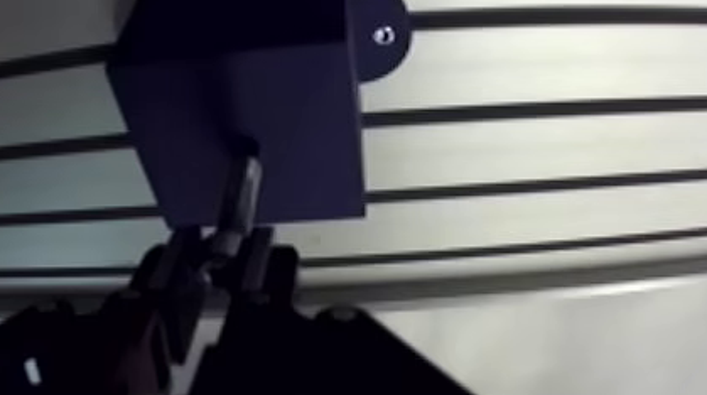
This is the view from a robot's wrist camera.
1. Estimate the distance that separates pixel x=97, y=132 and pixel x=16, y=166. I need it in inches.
Around 2.3 inches.
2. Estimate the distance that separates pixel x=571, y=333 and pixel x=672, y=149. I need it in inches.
Around 6.2 inches.
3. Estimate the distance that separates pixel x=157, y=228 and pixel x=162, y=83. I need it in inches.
Around 6.7 inches.
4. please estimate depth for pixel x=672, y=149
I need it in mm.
Somewhere near 304 millimetres.
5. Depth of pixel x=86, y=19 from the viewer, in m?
Maybe 0.248 metres.
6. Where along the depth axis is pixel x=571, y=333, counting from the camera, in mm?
Its depth is about 409 millimetres.
